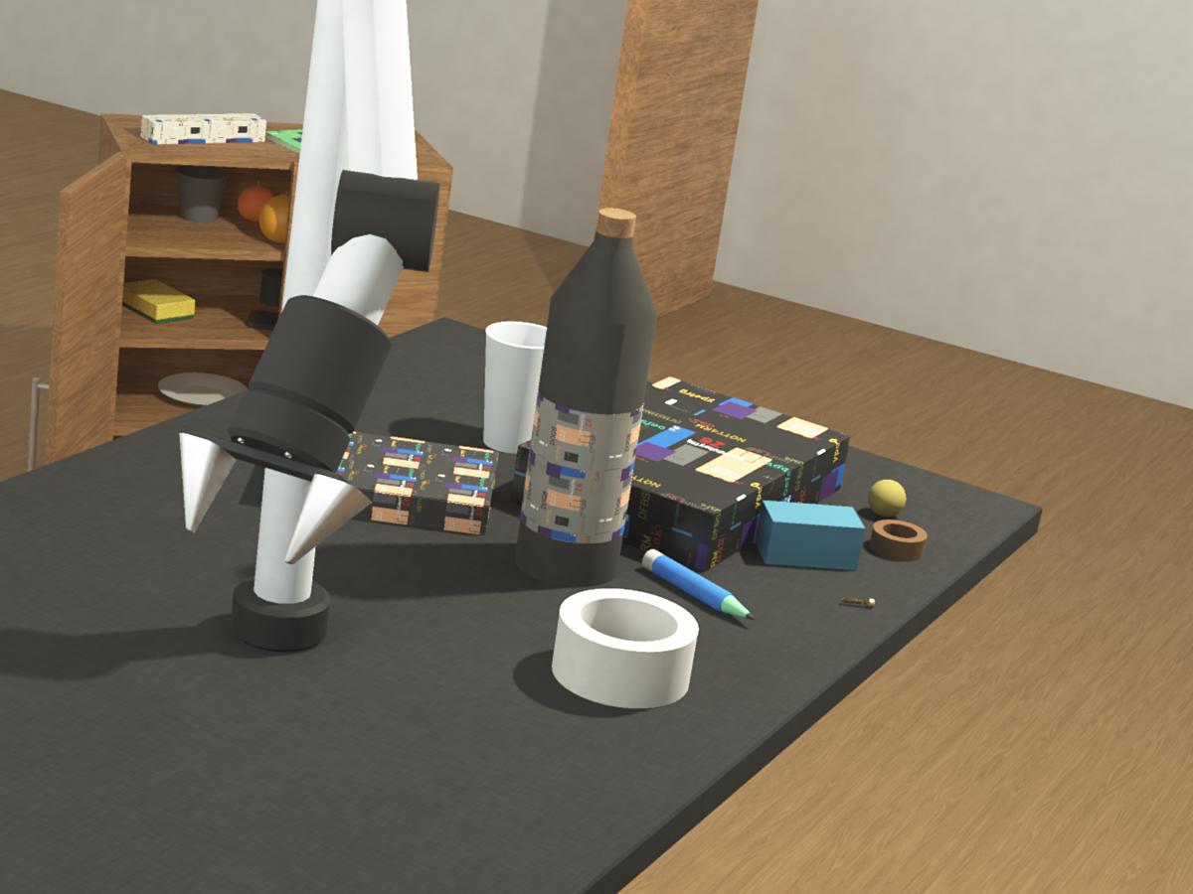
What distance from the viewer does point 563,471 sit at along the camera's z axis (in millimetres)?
1865

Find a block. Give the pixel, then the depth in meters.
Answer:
(809, 535), 1.996 meters

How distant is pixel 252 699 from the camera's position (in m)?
1.642

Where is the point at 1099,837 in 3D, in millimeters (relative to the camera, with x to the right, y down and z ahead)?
(753, 586, 3420)

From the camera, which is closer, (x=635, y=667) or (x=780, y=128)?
(x=635, y=667)

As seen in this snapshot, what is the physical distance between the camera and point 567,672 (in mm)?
1724

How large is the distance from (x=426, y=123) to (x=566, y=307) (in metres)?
4.377

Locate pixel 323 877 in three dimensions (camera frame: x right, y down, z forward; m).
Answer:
(-0.172, 0.272, 1.439)

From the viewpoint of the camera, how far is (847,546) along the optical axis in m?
2.005

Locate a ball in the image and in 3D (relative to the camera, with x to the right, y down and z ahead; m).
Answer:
(887, 498), at (0.271, 0.048, 2.123)

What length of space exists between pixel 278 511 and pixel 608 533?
1.054 ft

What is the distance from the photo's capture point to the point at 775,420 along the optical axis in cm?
218.6

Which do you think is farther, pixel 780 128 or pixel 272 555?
pixel 780 128

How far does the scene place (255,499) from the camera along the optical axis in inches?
77.91

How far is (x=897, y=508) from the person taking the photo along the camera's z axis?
212.7 centimetres

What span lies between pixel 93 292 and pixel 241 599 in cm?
175.2

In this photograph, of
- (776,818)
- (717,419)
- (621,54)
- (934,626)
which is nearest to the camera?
(717,419)

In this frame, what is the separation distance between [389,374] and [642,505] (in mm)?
440

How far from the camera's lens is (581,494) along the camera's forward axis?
1.870m
